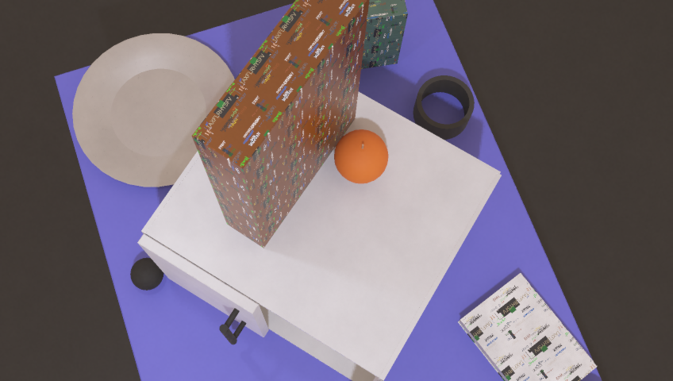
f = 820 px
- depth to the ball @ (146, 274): 1.2 m
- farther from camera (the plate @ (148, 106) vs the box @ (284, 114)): the plate
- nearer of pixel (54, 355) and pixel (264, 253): pixel (264, 253)
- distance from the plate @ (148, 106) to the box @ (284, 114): 0.6 m
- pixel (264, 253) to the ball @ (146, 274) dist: 0.3 m
